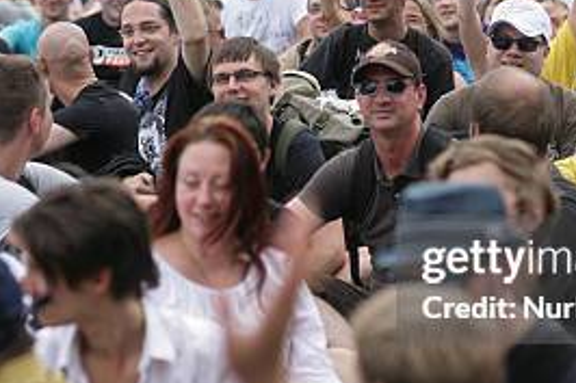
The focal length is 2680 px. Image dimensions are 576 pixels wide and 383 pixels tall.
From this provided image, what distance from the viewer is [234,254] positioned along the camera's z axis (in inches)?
278

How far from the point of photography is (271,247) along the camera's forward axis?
283 inches

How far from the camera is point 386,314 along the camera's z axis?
4831 mm

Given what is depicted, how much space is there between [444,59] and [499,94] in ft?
12.3

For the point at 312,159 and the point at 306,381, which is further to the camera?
the point at 312,159

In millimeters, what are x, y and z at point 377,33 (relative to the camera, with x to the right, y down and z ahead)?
(400, -703, 11903)

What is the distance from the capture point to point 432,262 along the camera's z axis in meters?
5.51

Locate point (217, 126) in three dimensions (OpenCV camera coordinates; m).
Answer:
(-0.19, -0.17, 7.13)

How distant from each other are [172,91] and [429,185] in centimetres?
586

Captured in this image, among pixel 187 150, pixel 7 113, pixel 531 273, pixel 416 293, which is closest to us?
pixel 416 293

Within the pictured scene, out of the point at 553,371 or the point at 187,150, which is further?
the point at 187,150

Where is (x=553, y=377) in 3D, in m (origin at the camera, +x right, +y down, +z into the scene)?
(0.58, 0.41, 5.86)

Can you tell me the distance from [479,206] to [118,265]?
39.0 inches

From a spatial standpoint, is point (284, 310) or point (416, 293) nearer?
point (284, 310)

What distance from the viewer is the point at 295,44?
14.1 m

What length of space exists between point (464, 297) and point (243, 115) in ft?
11.3

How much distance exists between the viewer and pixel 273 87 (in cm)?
1027

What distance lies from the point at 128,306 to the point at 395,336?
1509mm

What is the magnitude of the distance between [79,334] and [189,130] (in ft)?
3.87

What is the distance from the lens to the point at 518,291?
5.79m

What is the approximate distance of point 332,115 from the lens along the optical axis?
34.4 ft

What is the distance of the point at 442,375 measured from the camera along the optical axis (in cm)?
462

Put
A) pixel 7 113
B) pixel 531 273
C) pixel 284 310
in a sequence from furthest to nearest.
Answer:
pixel 7 113 → pixel 531 273 → pixel 284 310
